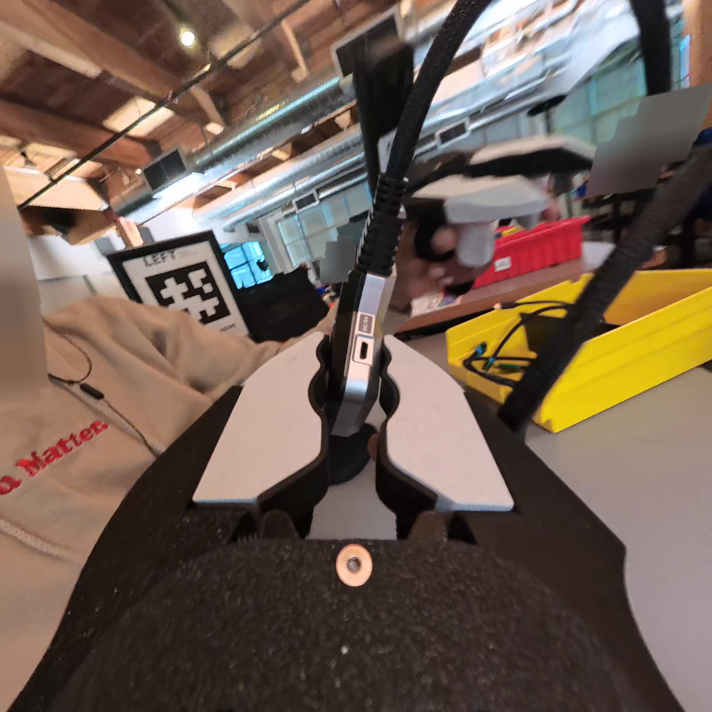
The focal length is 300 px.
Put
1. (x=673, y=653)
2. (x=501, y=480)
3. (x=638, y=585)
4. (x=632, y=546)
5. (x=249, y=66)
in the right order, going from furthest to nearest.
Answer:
(x=249, y=66) → (x=632, y=546) → (x=638, y=585) → (x=673, y=653) → (x=501, y=480)

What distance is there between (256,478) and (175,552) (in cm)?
1.8

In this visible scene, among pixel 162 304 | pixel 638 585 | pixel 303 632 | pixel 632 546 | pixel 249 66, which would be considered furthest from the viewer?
pixel 249 66

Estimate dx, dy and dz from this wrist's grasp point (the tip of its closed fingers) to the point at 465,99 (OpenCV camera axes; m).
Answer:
(1.828, -4.267, 4.836)

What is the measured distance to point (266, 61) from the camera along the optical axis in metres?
3.438

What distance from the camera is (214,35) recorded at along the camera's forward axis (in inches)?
115.64

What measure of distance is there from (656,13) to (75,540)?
34.71 inches

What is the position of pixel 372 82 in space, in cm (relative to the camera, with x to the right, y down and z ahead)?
(1.1, -19.2, 20.9)

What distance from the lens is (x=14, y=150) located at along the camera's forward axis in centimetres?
311.0

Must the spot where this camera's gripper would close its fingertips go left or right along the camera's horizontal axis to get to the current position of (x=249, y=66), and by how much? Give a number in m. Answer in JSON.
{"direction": "left", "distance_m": 1.224}

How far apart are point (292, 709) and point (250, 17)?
3.838m

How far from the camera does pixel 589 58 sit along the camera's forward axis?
167.17 inches

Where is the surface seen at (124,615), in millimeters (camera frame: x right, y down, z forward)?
(-35, 39, 45)

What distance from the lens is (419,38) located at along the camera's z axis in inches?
108.80

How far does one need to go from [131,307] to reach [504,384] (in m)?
0.494

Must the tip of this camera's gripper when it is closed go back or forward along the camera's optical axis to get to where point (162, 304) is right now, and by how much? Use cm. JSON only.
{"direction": "forward", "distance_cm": 58.6}

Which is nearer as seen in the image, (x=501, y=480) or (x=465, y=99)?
(x=501, y=480)

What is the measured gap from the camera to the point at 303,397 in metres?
0.090

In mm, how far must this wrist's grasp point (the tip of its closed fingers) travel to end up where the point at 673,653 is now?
253

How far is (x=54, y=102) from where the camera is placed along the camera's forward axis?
9.765ft

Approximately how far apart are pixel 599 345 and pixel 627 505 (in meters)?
0.154

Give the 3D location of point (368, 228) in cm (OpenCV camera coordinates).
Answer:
(0.4, -4.5, 10.5)

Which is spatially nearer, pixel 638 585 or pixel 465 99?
pixel 638 585

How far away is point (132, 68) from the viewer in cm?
272.8

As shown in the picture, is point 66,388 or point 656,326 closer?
point 66,388

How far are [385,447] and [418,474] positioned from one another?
11 mm

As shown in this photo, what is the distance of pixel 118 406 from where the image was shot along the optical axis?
325mm
